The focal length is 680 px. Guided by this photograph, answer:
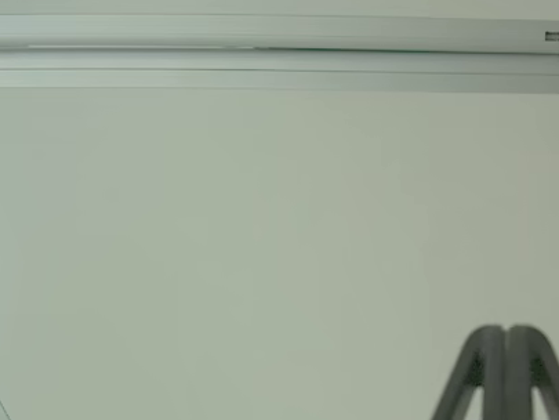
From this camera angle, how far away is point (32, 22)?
801mm

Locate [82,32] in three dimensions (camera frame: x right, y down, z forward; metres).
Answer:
(-0.181, -0.169, 0.787)

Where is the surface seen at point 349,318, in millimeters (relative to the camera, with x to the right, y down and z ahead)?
(82, 131, 850)

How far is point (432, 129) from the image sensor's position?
0.699 m

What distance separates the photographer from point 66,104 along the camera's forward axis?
83.8 cm

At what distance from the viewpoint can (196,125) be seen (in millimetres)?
795

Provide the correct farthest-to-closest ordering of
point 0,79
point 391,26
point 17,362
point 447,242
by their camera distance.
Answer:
point 17,362 → point 0,79 → point 447,242 → point 391,26

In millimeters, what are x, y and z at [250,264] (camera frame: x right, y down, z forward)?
(-32, 65, 863)

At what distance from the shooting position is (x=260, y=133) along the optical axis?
30.41 inches

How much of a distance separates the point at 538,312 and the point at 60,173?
563mm

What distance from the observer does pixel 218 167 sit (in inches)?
31.93

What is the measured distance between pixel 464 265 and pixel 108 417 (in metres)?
0.606

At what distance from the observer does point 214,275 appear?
2.919 ft

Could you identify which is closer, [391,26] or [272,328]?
[391,26]

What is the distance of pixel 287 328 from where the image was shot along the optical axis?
893 mm

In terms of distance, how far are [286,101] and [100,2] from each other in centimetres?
19.0

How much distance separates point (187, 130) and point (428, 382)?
0.409 meters

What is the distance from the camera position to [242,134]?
2.559 feet

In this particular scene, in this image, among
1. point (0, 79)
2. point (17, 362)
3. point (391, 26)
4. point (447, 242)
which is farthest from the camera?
point (17, 362)

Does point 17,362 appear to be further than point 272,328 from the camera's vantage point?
Yes

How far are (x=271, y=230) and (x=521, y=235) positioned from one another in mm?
287

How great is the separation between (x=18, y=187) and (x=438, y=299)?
0.496 m
